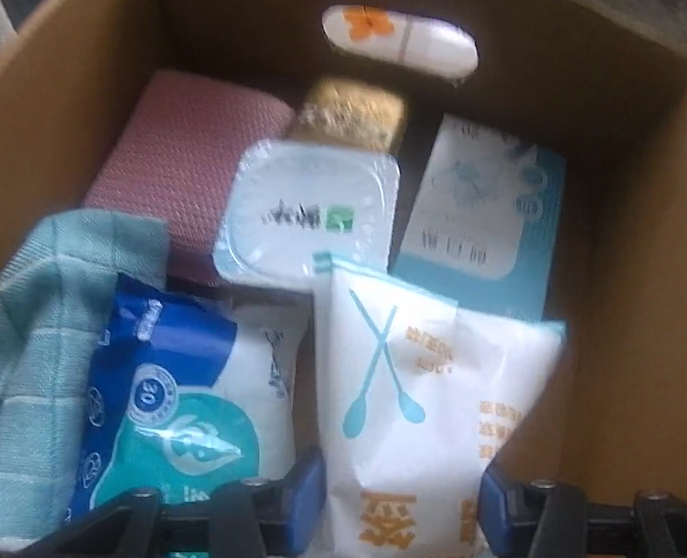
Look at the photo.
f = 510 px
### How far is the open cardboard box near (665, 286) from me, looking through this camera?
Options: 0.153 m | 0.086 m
0.153 m

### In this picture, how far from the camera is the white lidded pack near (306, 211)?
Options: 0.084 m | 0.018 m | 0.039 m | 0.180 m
0.180 m

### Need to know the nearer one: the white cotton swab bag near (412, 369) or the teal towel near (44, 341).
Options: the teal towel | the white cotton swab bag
the white cotton swab bag

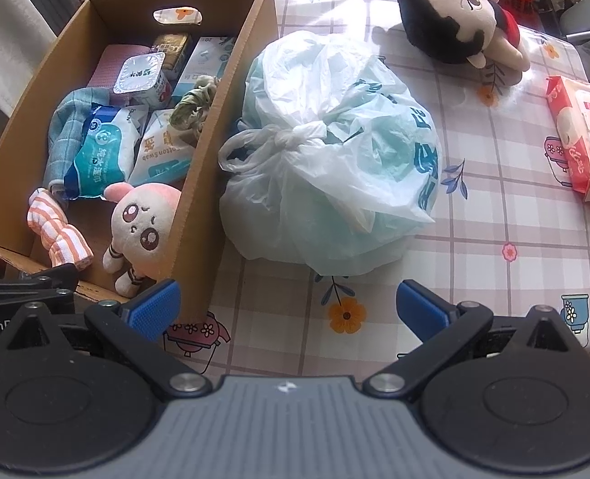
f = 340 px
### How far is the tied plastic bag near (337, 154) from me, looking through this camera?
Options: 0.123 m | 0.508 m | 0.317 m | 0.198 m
0.198 m

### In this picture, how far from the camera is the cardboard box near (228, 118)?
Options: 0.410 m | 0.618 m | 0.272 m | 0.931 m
0.272 m

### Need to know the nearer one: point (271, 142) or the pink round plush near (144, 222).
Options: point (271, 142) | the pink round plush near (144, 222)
point (271, 142)

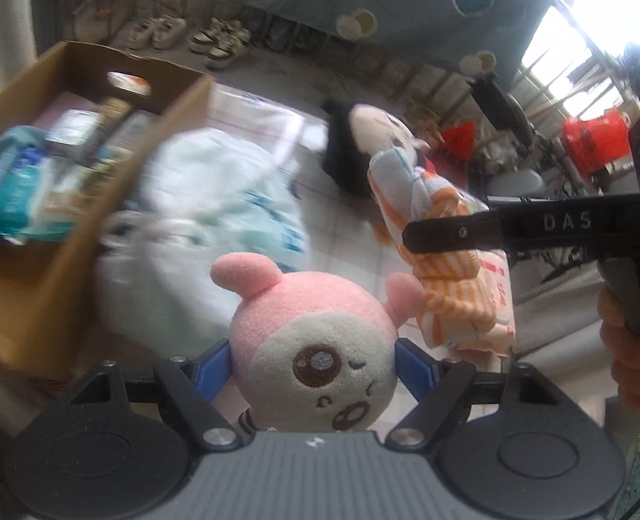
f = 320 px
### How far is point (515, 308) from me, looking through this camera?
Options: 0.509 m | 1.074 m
1.074 m

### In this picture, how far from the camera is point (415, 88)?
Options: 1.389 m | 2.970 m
1.389 m

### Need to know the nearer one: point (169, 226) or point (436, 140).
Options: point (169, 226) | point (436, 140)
point (169, 226)

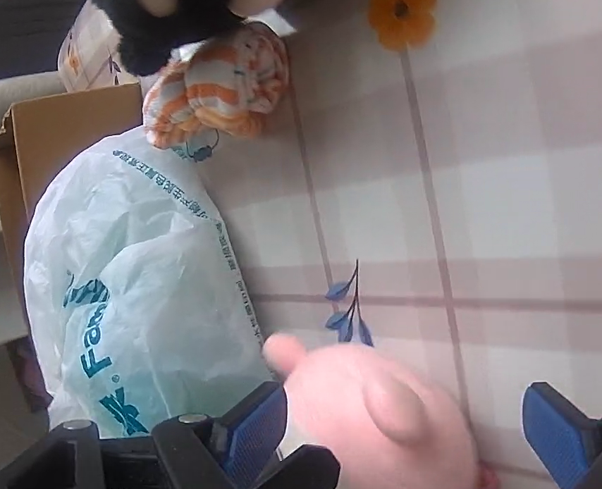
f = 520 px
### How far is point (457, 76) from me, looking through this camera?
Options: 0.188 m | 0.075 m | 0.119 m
0.188 m

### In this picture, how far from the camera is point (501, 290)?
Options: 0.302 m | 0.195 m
0.195 m

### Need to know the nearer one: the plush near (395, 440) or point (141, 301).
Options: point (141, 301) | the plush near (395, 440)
the plush near (395, 440)

